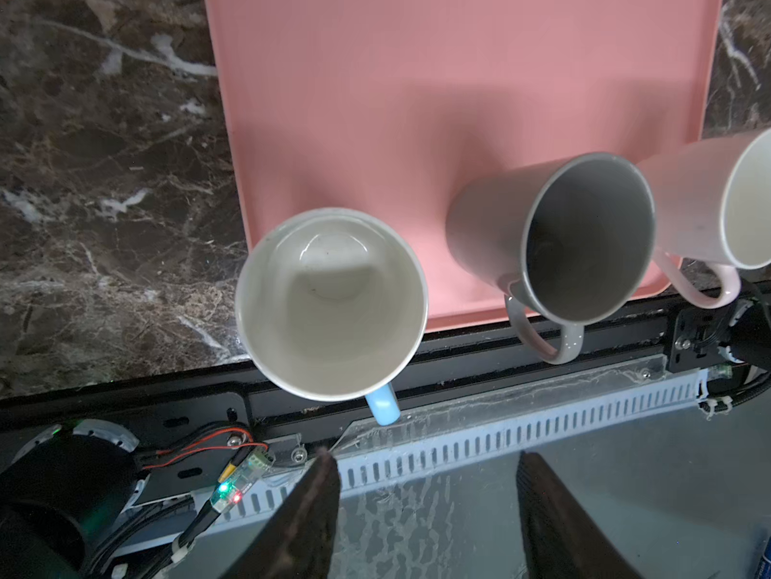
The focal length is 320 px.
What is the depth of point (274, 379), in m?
0.14
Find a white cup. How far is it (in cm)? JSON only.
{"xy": [756, 191], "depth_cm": 23.3}
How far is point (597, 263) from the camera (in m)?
0.20
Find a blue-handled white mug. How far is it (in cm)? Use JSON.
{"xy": [332, 286], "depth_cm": 23.8}
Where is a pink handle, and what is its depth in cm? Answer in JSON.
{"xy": [727, 274], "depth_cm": 22.8}
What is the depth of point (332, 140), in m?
0.22
